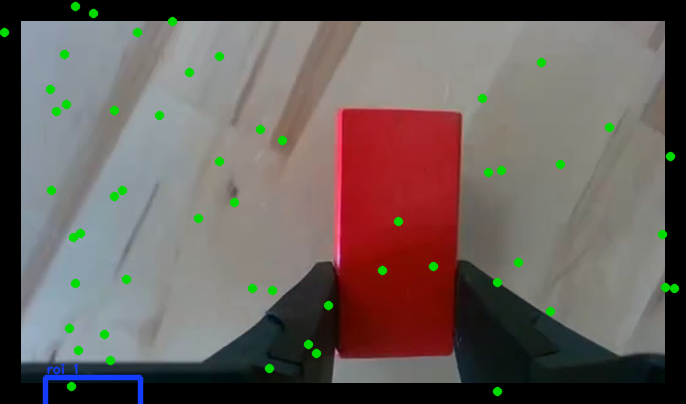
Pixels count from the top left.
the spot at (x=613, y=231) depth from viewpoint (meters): 0.14
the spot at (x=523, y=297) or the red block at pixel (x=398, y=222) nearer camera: red block at pixel (x=398, y=222)
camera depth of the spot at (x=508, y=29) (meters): 0.13
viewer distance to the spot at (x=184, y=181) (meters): 0.12
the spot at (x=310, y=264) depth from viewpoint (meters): 0.12
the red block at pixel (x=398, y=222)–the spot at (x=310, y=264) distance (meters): 0.04
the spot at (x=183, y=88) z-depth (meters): 0.11
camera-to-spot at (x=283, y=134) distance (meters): 0.12
